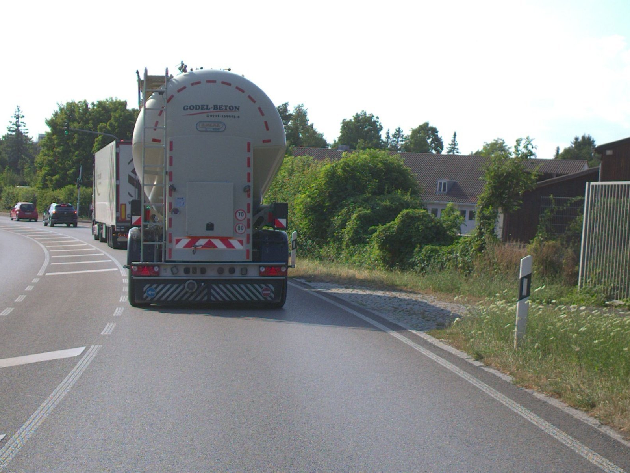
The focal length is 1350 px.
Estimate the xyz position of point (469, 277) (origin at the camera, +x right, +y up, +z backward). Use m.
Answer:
(3.26, -0.86, -28.45)

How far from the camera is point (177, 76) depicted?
21183mm

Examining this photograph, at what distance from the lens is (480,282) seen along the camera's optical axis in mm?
28532

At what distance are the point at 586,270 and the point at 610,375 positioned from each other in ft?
57.8

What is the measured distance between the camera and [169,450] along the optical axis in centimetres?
873

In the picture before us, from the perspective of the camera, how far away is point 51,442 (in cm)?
887

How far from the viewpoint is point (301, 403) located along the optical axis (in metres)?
11.0

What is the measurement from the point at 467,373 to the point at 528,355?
3.73 ft

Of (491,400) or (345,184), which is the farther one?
(345,184)

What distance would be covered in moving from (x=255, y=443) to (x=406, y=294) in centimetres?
1793

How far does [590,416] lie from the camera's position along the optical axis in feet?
34.1

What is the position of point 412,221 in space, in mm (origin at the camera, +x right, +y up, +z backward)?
(2552, 387, -35492)

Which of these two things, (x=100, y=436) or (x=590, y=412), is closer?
(x=100, y=436)

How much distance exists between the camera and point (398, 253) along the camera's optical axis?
36248mm

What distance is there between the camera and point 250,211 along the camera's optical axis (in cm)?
2093

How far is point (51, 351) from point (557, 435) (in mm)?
6806

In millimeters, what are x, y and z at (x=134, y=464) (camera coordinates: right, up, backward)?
(-1102, -1385, -8244)

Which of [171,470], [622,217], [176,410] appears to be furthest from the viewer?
[622,217]

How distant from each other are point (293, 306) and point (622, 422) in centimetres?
1177

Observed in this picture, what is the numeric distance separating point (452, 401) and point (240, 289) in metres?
9.78

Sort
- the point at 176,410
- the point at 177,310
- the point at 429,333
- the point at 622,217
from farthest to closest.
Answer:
the point at 622,217, the point at 177,310, the point at 429,333, the point at 176,410

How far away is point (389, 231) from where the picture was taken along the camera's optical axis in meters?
40.2

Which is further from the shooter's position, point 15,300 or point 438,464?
point 15,300
